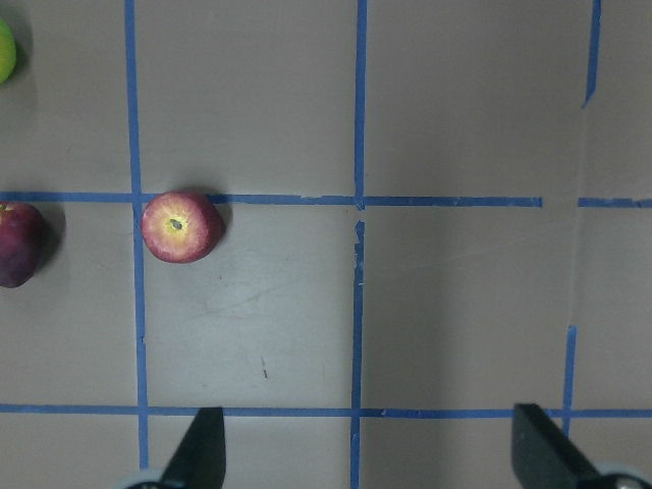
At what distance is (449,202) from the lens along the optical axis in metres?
0.508

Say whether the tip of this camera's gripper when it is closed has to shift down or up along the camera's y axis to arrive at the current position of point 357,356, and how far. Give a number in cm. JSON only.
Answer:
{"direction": "down", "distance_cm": 6.5}

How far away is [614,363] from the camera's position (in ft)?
1.733

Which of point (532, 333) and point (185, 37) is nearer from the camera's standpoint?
point (185, 37)

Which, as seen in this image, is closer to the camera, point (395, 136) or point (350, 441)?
point (395, 136)

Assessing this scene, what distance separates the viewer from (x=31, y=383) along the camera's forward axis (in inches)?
20.78

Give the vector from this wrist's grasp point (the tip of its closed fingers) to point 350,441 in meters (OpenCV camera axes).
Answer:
(0.013, 0.164, 0.376)

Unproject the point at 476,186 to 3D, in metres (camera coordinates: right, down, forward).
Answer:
(0.158, -0.064, 0.506)

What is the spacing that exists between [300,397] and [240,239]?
0.620 ft

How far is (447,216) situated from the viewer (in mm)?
510

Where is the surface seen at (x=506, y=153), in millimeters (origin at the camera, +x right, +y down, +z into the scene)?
(190, -99, 503)

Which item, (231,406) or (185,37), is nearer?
(185,37)

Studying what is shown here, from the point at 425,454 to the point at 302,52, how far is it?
46.3 centimetres

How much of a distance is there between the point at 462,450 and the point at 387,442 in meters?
0.086

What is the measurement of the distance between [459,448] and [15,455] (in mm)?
507

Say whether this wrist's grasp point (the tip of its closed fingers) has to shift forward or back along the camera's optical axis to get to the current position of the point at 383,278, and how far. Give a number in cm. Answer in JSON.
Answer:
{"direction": "forward", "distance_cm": 35.6}

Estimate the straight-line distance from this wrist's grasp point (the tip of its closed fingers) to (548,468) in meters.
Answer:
0.059

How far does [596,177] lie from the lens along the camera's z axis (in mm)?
506

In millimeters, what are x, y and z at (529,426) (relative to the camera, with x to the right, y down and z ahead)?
(56, 50, 132)

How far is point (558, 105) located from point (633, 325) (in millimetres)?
257

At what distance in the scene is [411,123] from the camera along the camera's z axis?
49.9 centimetres

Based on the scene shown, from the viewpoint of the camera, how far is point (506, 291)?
0.519m

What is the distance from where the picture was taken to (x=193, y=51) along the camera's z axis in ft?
1.612

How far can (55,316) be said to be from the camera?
1.706ft

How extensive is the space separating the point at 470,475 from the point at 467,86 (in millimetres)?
434
